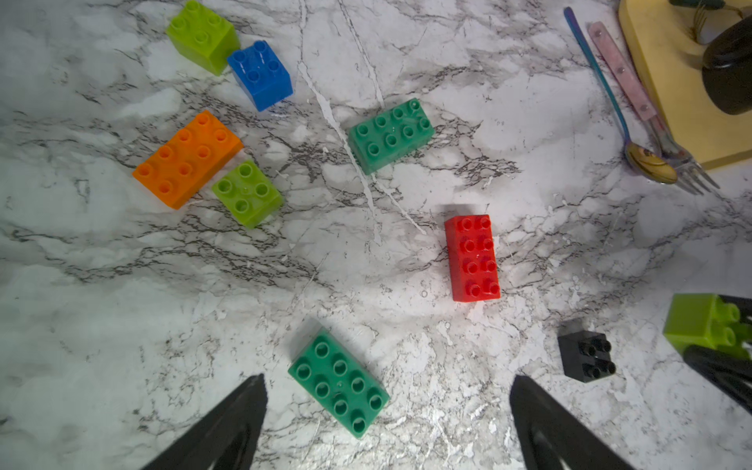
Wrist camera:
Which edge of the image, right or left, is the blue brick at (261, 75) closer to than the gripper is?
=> left
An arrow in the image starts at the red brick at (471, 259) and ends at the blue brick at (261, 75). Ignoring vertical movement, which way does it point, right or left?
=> left
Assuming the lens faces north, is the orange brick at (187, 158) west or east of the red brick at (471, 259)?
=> west
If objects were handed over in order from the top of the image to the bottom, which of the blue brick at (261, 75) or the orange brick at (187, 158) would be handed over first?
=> the blue brick
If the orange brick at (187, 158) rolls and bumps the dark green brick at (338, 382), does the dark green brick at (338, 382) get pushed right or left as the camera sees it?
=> right
